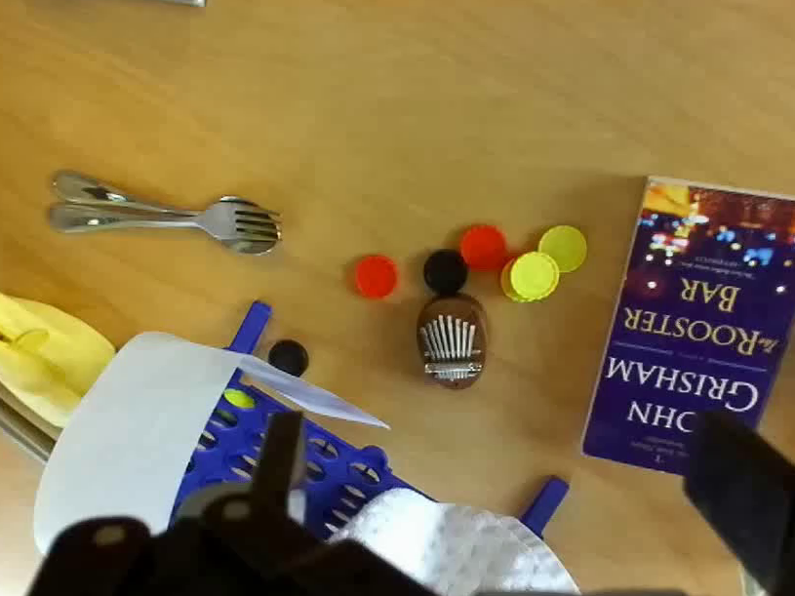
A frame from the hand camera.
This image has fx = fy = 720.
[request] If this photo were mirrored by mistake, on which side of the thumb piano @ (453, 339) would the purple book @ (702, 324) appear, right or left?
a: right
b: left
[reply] b
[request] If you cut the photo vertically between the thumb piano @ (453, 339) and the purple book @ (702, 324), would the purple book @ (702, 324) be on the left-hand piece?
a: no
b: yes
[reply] a
